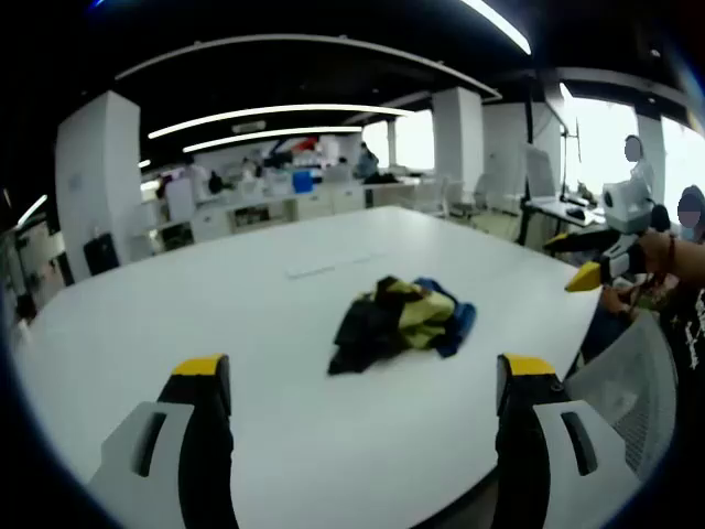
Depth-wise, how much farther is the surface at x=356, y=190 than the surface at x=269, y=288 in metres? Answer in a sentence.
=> The surface at x=356, y=190 sits deeper in the scene than the surface at x=269, y=288, by 2.10m.
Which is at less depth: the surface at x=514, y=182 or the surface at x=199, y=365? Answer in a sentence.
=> Of the surface at x=514, y=182 and the surface at x=199, y=365, the camera is closer to the surface at x=199, y=365.
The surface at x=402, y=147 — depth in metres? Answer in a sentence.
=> From where the picture was taken, the surface at x=402, y=147 is about 5.62m away.
